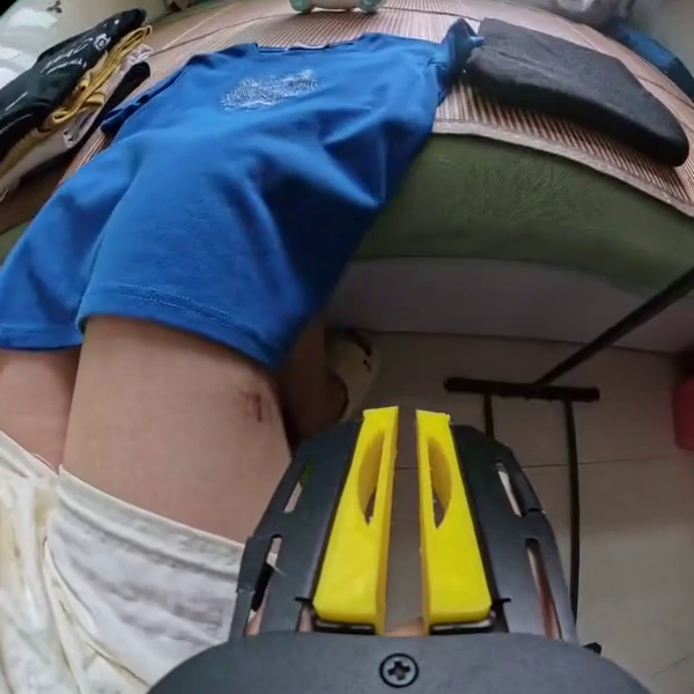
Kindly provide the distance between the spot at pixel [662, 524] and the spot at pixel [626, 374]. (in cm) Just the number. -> 53.0
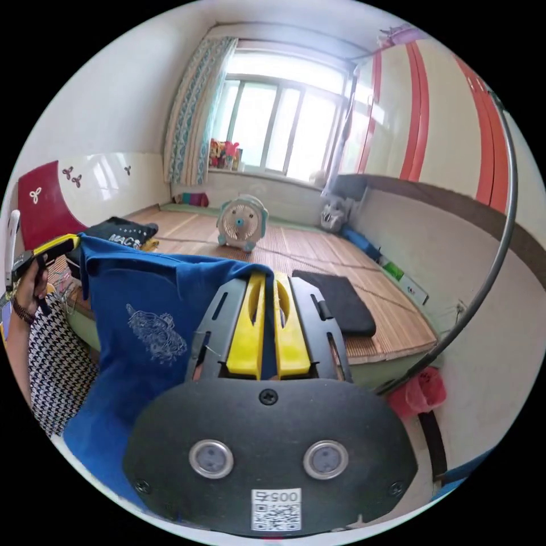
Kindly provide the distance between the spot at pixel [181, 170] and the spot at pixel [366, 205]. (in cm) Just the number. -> 252.1
